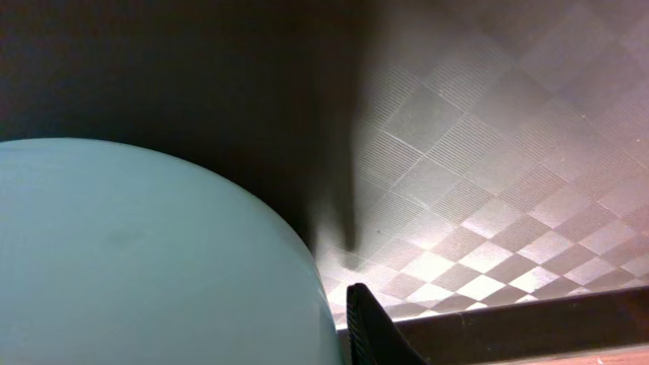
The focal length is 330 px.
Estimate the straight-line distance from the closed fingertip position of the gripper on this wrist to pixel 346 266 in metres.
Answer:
0.012

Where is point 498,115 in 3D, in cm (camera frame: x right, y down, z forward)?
(3.5, -1.4, 6.8)

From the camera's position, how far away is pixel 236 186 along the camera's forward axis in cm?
7.5

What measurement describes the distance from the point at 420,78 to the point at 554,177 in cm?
4.6

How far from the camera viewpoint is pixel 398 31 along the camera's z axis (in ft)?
0.185

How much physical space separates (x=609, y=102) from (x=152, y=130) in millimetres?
94

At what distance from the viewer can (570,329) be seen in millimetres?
115

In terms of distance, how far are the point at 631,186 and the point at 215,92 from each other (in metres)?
0.102

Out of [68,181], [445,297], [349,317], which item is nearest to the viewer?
[68,181]

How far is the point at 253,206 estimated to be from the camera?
0.240 ft

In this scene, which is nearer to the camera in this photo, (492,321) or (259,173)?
(259,173)

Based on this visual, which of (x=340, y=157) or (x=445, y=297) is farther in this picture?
(x=445, y=297)

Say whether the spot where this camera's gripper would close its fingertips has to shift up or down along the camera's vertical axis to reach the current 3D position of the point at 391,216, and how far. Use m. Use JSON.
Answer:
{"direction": "up", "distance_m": 0.025}

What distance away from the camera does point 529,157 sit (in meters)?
0.076

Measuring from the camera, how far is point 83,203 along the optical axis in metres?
0.056

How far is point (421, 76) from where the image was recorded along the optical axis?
6.2 cm

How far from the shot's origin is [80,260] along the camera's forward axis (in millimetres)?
52

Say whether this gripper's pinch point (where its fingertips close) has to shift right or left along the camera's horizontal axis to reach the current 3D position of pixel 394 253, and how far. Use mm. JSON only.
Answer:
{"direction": "right", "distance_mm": 21}

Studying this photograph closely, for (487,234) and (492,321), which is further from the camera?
(492,321)

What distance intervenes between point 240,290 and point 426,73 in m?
0.053

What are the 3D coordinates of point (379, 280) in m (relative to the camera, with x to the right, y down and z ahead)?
(0.017, 0.032, 0.107)

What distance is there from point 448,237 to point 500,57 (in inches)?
2.03

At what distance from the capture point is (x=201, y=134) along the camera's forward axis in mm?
69

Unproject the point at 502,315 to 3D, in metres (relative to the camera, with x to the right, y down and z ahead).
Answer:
(0.064, 0.049, 0.120)

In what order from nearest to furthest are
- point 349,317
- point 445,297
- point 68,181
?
point 68,181 → point 349,317 → point 445,297

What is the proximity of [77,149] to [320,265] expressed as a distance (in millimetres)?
67

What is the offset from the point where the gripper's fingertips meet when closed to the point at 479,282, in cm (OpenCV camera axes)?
(5.2, 0.0, 1.4)
